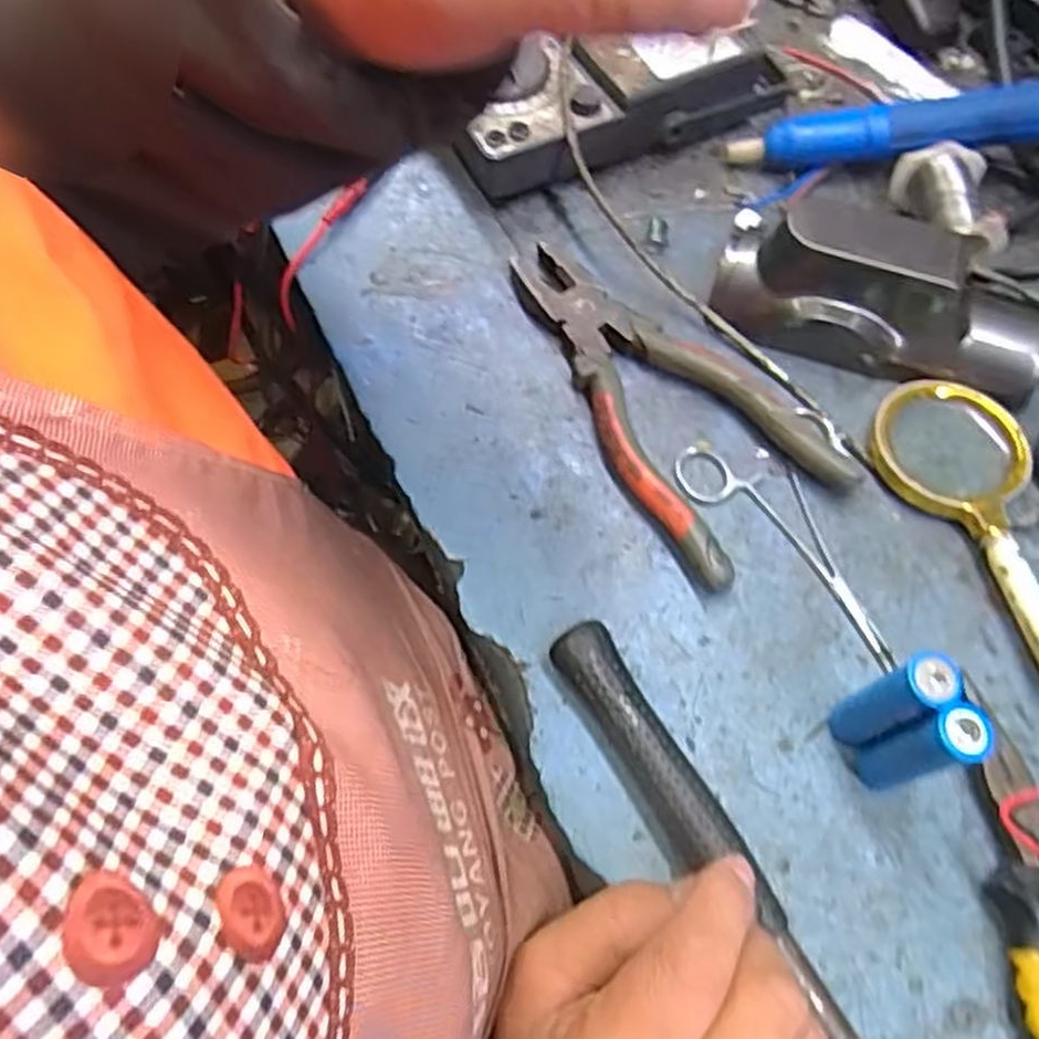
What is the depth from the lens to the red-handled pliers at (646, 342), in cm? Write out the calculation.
Edges: (518, 295), (734, 569)
Physical span across the line of sight ≈ 16.2 cm
Span in the image = √((734 - 518)² + (569 - 295)²) = 349 px
Focal length ≈ 870 px
Depth = focal length × physical span / span in the image = 870 × 16.2 / 349 = 40.4 cm
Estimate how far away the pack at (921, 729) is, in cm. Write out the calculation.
Edges: (857, 779), (981, 707)
Physical span across the line of sight ≈ 5.1 cm
Span in the image = √((981 - 857)² + (779 - 707)²) = 143 px
Depth = focal length × physical span / span in the image = 870 × 5.1 / 143 = 31.0 cm
